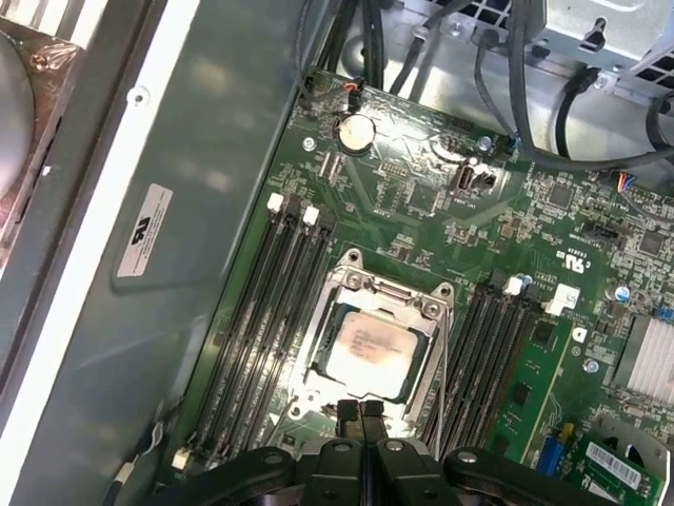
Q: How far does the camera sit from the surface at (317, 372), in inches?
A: 9.1 inches
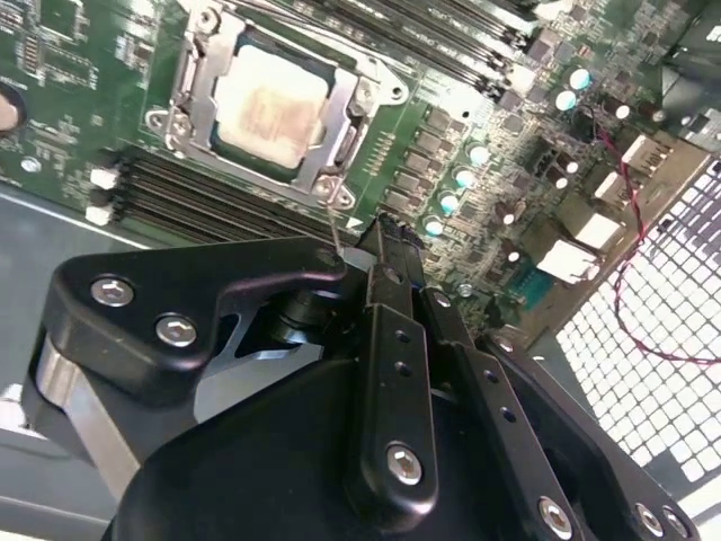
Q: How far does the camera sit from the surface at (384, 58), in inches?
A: 7.3 inches
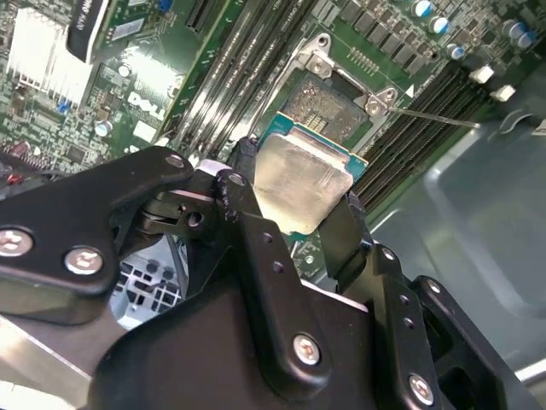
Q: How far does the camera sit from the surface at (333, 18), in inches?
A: 7.6 inches
